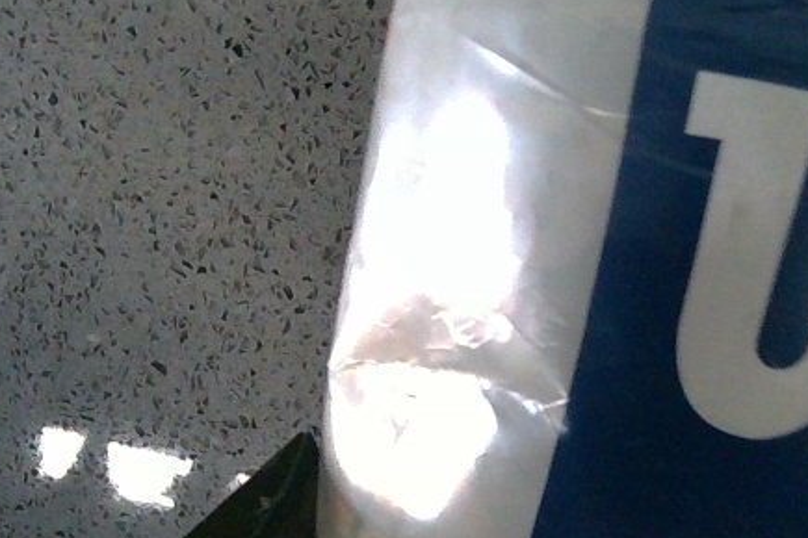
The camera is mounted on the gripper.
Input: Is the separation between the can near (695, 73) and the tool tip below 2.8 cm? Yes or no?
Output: No.
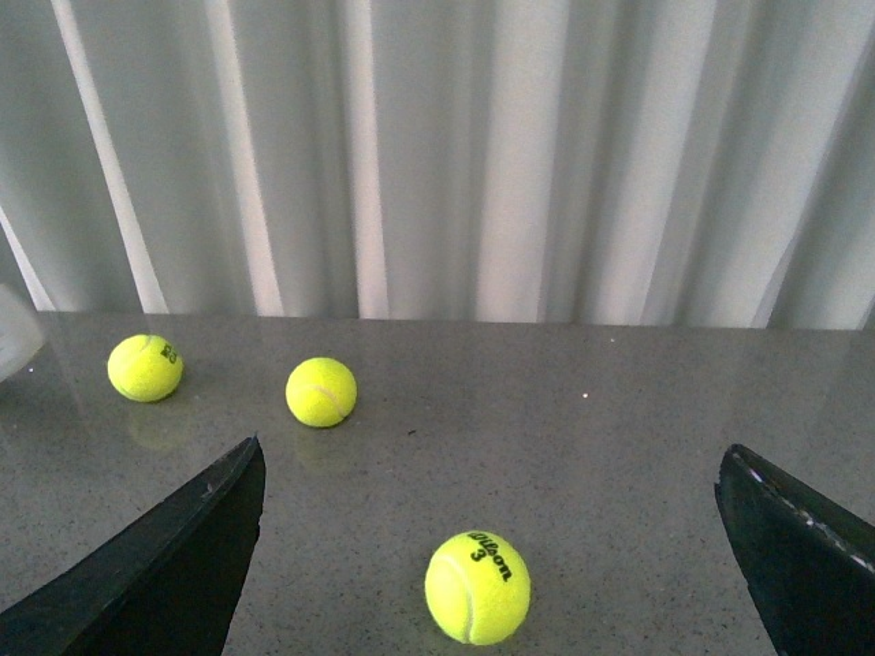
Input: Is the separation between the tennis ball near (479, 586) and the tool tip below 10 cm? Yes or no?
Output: No.
